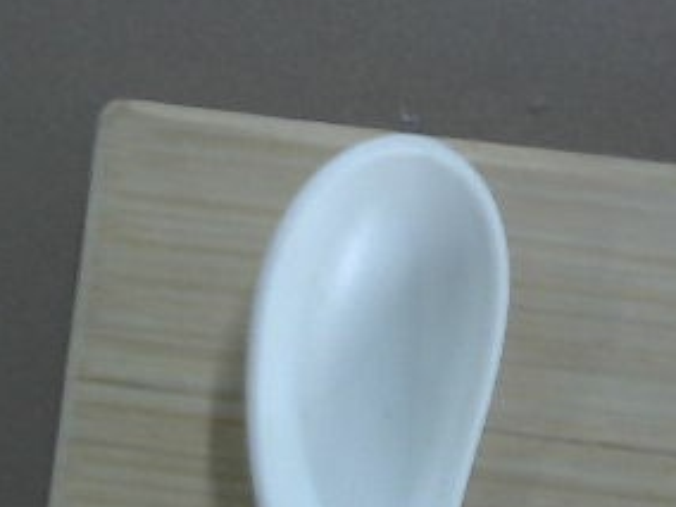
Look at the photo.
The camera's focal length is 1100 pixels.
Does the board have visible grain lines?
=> Yes, it does.
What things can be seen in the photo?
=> A white spoon, a light wooden board and a dark grey-brown surface are in view.
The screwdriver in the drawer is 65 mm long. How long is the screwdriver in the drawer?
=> The screwdriver in the drawer is 65 mm long.
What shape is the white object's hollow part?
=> It is a rounded, elongated oval that narrows towards the bottom of the photo.
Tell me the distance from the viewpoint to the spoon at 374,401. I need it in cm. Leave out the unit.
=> 15.1
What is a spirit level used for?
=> A spirit level is used to check whether a surface is perfectly horizontal or vertical.
